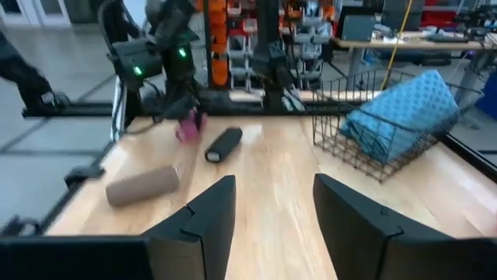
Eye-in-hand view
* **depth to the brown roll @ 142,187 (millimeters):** 390
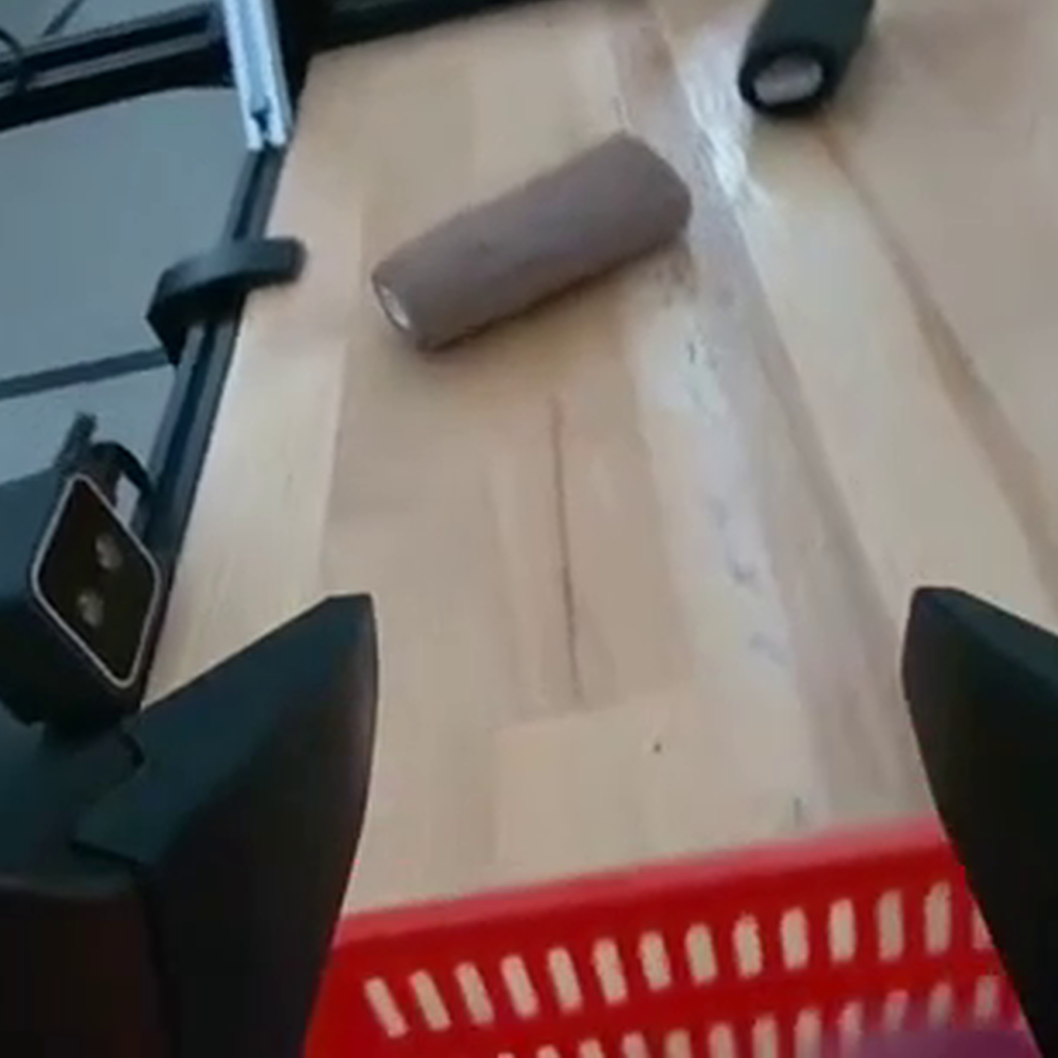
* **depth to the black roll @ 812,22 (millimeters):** 437
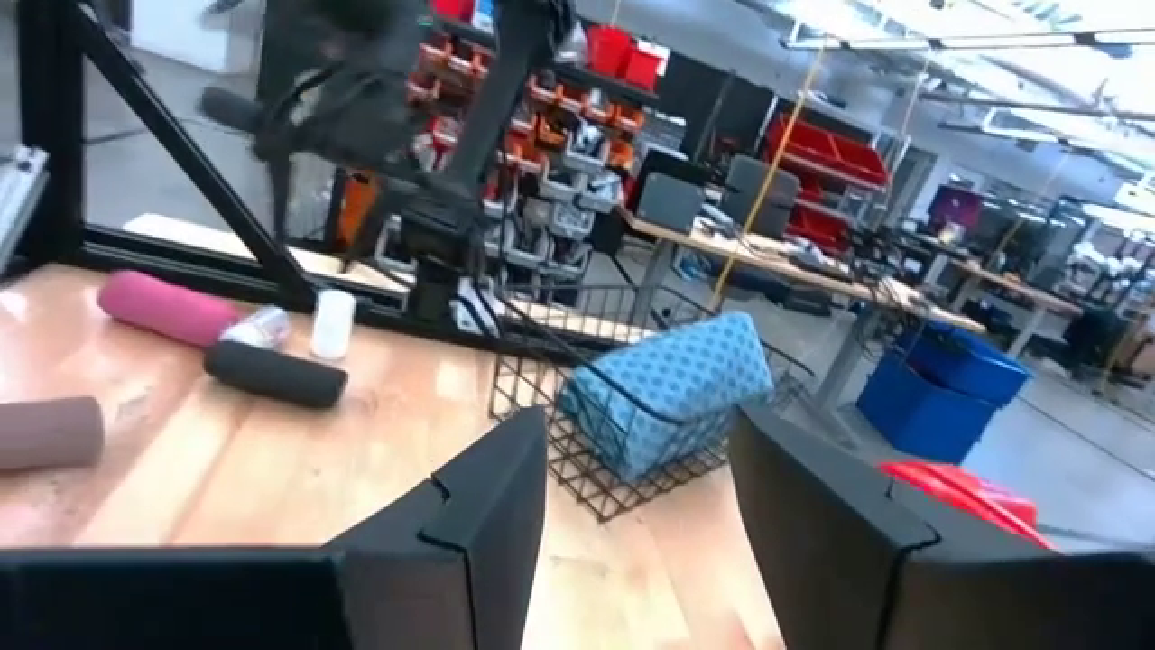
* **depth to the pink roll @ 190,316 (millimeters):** 505
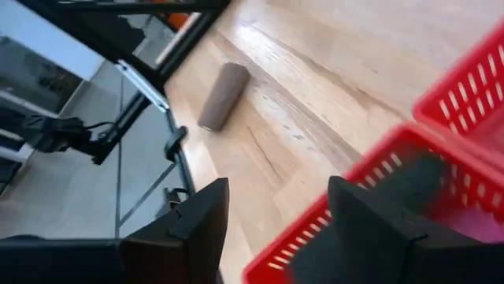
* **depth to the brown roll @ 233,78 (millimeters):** 375
